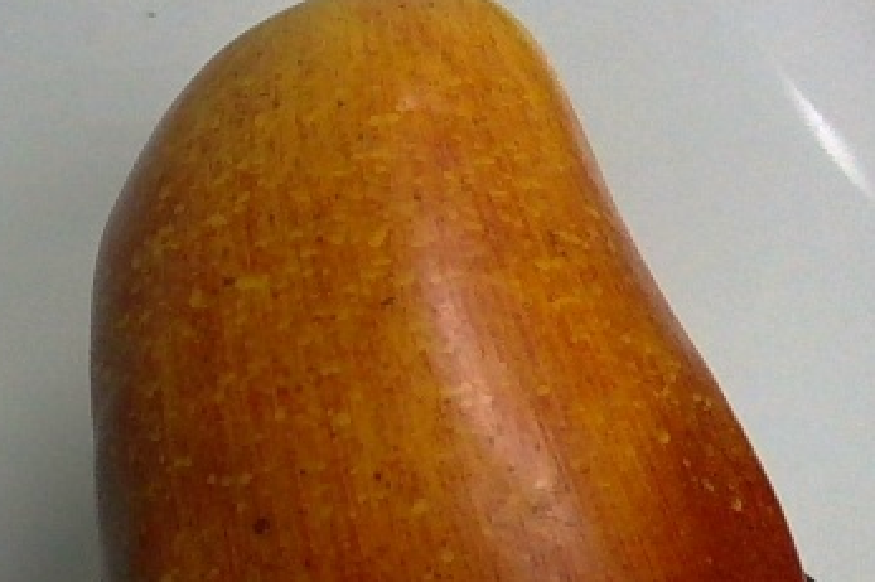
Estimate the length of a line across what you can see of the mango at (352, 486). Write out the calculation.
Physical size ≈ 5.2 cm
Opposite edges: (98, 500), (760, 464)
Size in the image = √((760 - 98)² + (500 - 464)²) = 663 px
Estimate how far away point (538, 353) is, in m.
0.071
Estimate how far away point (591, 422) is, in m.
0.070
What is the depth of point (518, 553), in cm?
6.5
